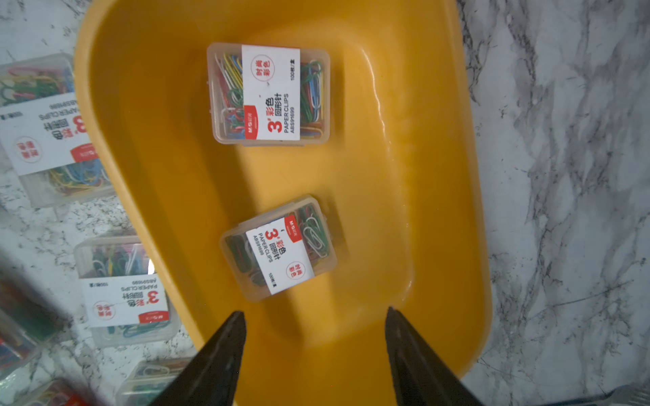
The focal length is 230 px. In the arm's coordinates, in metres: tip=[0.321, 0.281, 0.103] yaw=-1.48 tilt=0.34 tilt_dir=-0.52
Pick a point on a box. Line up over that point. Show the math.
Box: at (262, 281)
Spot straight below the gripper: (299, 259)
Error right in the picture: about -0.024 m
Error up in the picture: about -0.015 m
Picture right, in the arm's axes = (cos(yaw), sin(yaw)) = (cos(-1.48), sin(-1.48)) = (0.091, -0.996)
Picture up, in the arm's axes = (-sin(yaw), cos(yaw)) = (0.996, 0.091)
Move = error right * picture right + error up * picture up = -0.024 * (0.091, -0.996) + (-0.015) * (0.996, 0.091) = (-0.017, 0.023) m
Target = tip + move = (0.321, 0.281) + (-0.017, 0.023) = (0.304, 0.304) m
Length of the move = sqrt((-0.017)^2 + 0.023^2) = 0.029 m
Lined up before moving (within 0.02 m)? 0.029 >= 0.02, so no
